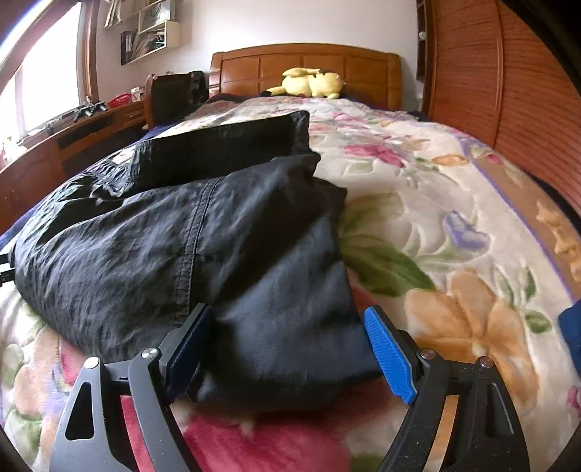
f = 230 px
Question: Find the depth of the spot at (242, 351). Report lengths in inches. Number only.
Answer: 3.9

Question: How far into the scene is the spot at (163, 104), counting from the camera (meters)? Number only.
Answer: 1.015

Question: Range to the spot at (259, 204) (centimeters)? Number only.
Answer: 15.3

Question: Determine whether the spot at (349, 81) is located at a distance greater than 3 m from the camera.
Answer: No.

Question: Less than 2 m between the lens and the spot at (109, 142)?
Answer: Yes.

